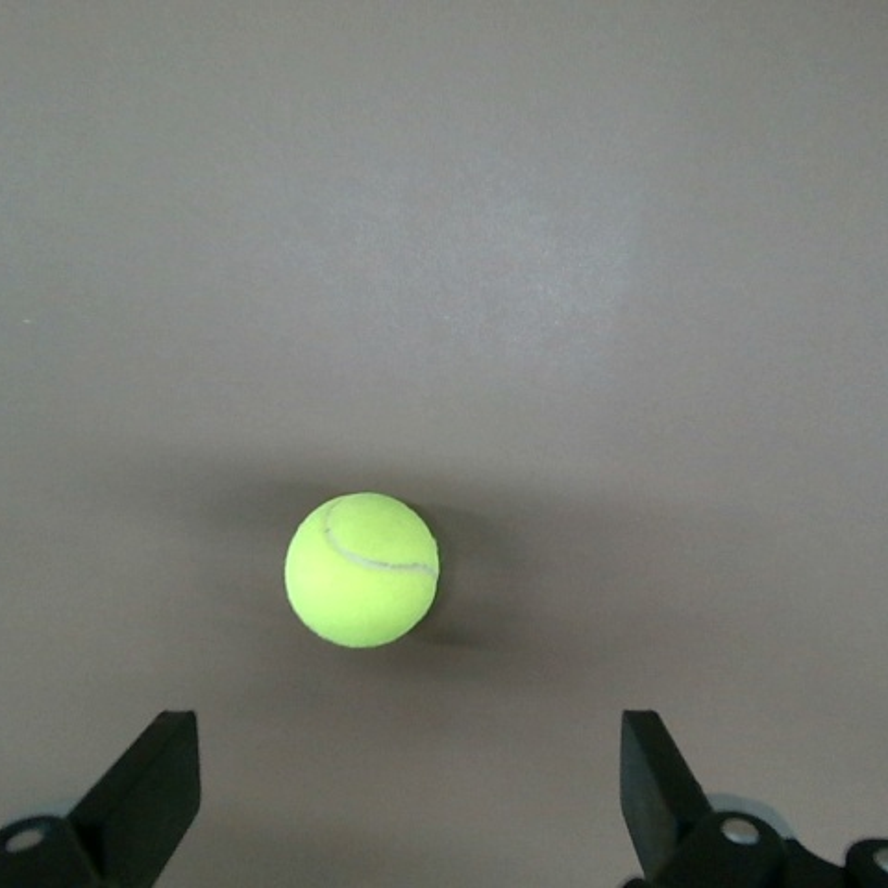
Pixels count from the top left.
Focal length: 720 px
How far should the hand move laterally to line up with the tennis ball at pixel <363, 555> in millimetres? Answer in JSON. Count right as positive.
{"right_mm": -28}

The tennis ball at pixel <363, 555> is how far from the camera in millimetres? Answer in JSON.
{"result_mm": 289}

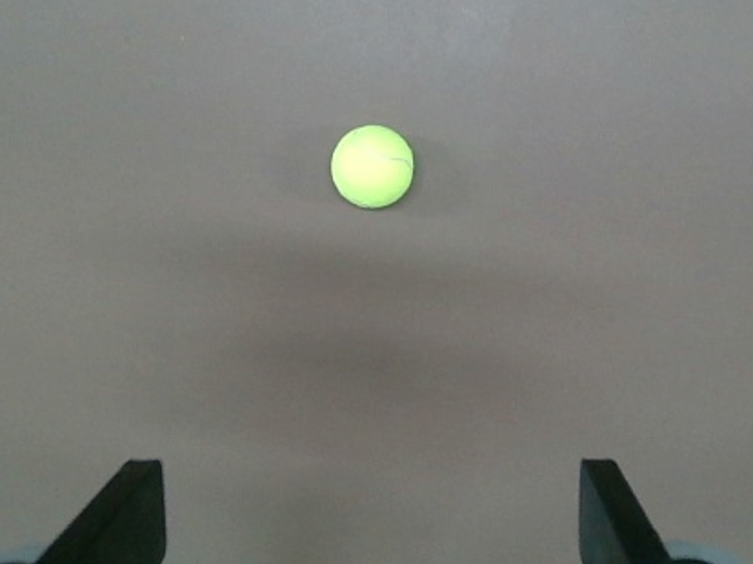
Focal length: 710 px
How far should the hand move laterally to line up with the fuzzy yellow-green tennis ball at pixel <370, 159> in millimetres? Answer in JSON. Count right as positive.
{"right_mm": -28}

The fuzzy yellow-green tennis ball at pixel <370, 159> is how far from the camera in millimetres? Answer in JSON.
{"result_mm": 545}

